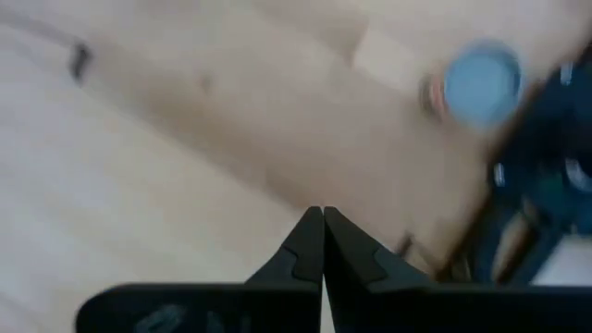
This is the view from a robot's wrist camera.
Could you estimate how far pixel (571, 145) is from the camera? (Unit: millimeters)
240 millimeters.

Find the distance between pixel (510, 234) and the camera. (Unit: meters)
0.295 meters.

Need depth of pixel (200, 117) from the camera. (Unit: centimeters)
31.9 centimeters.

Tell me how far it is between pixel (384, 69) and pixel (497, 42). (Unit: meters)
0.112 meters.

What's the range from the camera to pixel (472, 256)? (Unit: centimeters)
28.6 centimeters.

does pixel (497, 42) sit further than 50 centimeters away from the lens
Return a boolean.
False

